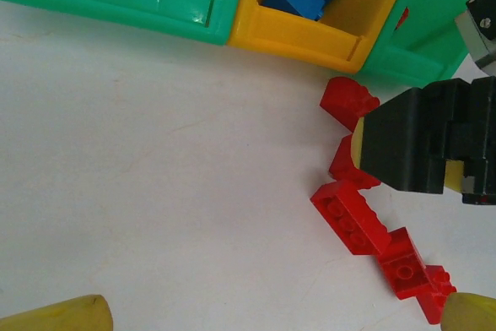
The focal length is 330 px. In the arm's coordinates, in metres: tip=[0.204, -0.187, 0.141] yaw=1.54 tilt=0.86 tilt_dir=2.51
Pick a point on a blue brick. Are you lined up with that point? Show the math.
Blue brick: at (299, 0)
Where the gripper would land if lowered straight down: (160, 287)
Gap right in the image ≈ 0.080 m
Gap up in the image ≈ 0.207 m
Image right, in the arm's axes = (cos(yaw), sin(yaw)) = (cos(1.54), sin(1.54)) = (0.031, 1.000)
Image up, in the arm's axes = (-sin(yaw), cos(yaw)) = (-1.000, 0.031)
Move = gap right * image right + gap up * image up = 0.080 * (0.031, 1.000) + 0.207 * (-1.000, 0.031) = (-0.205, 0.086) m
Goal = tip + move = (0.204, -0.187) + (-0.205, 0.086) = (-0.001, -0.101) m
Length of the move = sqrt((-0.205)^2 + 0.086^2) = 0.222 m
Lined up (within 0.02 m)? 0.222 >= 0.02, so no
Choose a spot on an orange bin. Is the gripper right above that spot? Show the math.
Orange bin: at (338, 42)
Where the gripper would land if lowered straight down: (160, 287)
Gap right in the image ≈ 0.112 m
Gap up in the image ≈ 0.179 m
Image right, in the arm's axes = (cos(yaw), sin(yaw)) = (cos(1.54), sin(1.54)) = (0.031, 1.000)
Image up, in the arm's axes = (-sin(yaw), cos(yaw)) = (-1.000, 0.031)
Move = gap right * image right + gap up * image up = 0.112 * (0.031, 1.000) + 0.179 * (-1.000, 0.031) = (-0.176, 0.118) m
Goal = tip + move = (0.204, -0.187) + (-0.176, 0.118) = (0.028, -0.069) m
Length of the move = sqrt((-0.176)^2 + 0.118^2) = 0.212 m
Lined up (within 0.02 m)? 0.212 >= 0.02, so no
